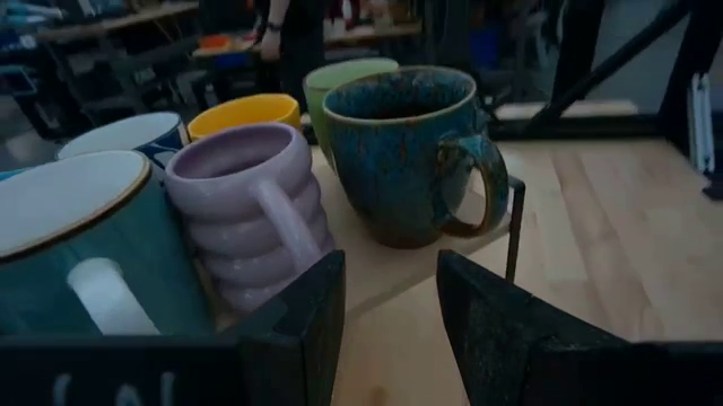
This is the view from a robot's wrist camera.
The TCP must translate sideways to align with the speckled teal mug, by 1.1 cm right.
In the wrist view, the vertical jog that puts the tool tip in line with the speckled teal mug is 1.7 cm up.
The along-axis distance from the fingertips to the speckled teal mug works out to 10.8 cm.
